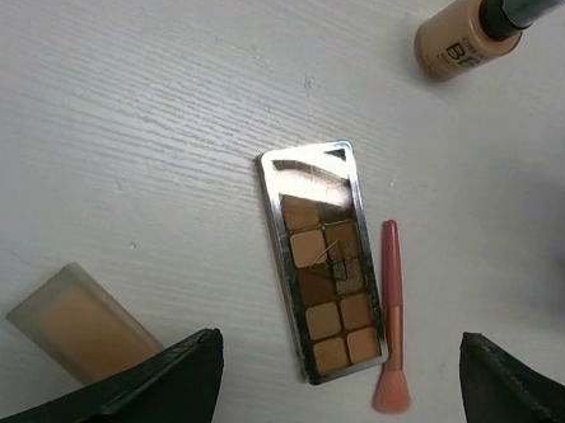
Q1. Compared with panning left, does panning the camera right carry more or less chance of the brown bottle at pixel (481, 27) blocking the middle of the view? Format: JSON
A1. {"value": "more"}

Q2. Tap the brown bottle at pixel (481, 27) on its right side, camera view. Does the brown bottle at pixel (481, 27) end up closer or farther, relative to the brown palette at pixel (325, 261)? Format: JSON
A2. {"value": "closer"}

